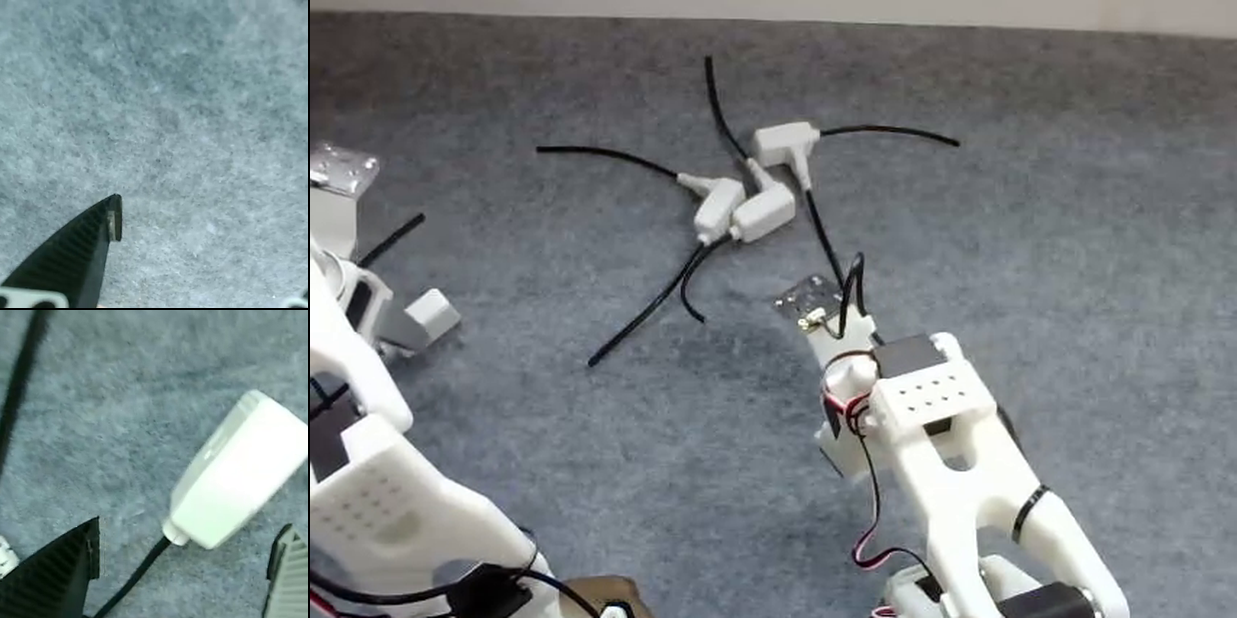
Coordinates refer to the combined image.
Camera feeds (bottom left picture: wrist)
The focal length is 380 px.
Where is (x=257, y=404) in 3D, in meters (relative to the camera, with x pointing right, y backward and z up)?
(0.029, -0.113, 0.017)

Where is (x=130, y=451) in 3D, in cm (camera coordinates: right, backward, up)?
(-0.9, -14.1, 0.5)

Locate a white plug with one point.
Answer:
[241,474]

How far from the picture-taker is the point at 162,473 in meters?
0.142

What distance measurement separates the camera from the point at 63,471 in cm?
14.5

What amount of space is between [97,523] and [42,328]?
70mm

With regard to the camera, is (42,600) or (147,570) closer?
(42,600)

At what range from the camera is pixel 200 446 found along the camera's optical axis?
0.139 metres

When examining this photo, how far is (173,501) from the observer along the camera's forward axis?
13.0 cm

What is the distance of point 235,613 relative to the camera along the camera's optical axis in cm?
15.7

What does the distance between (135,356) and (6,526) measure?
85mm

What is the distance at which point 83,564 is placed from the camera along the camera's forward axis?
113mm

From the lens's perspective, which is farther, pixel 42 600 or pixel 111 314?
pixel 111 314

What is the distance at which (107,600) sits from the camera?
0.522 ft

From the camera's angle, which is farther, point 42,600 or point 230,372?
point 230,372

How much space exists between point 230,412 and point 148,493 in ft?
0.134

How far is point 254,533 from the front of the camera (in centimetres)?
14.7
